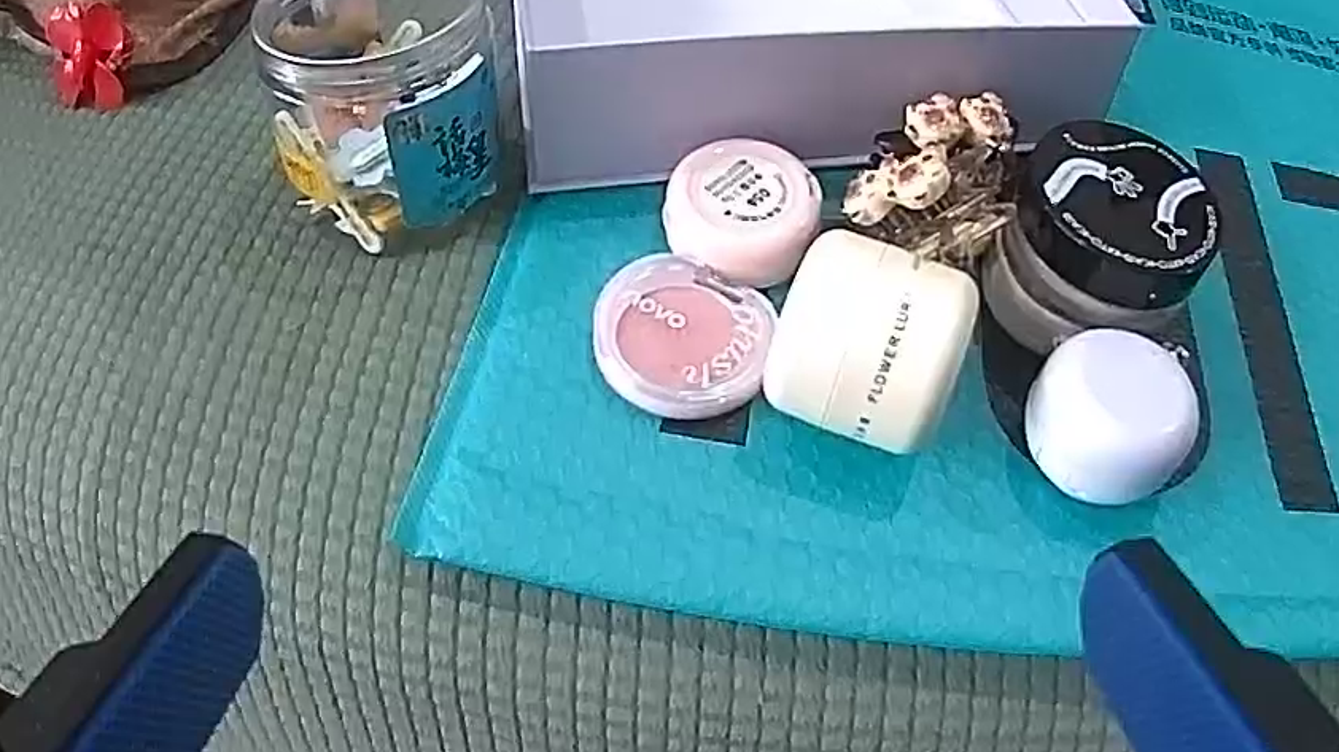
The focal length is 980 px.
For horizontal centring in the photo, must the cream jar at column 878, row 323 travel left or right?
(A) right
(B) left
(B) left
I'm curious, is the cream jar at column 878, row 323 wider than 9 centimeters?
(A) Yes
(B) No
(B) No
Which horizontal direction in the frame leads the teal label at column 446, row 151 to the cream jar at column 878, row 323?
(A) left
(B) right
(B) right
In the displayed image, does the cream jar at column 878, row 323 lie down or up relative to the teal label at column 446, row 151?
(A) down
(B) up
(A) down
